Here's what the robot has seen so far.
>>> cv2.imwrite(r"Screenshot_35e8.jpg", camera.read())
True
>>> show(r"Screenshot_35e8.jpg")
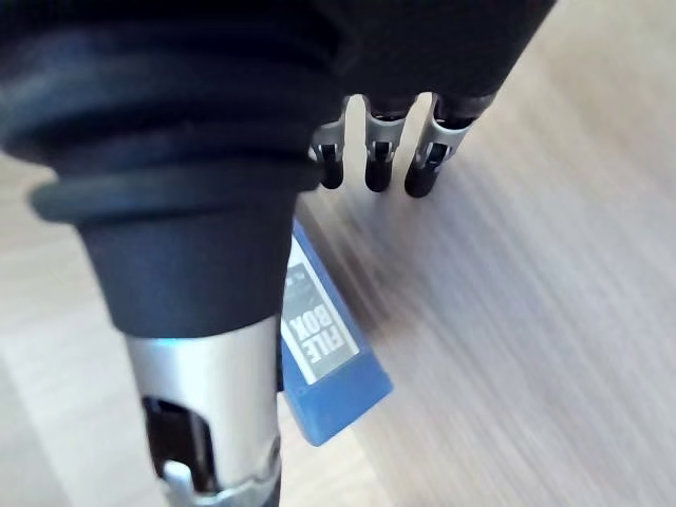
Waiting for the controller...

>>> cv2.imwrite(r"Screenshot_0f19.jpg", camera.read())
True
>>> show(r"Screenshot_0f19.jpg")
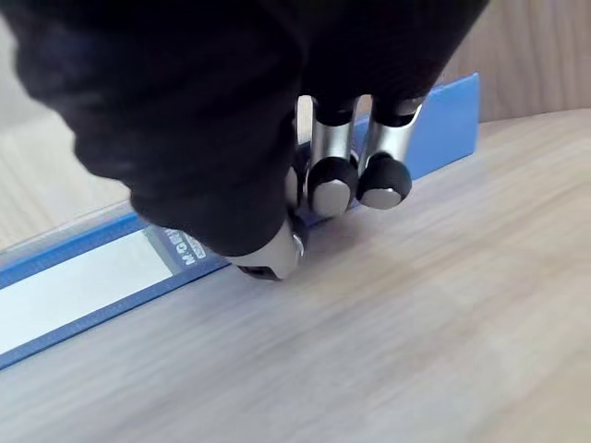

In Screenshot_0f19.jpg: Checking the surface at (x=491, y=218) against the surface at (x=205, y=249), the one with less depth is the surface at (x=491, y=218).
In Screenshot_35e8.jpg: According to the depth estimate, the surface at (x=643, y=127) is 9.4 centimeters from the camera.
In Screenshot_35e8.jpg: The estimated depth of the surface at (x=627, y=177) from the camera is 10.2 centimeters.
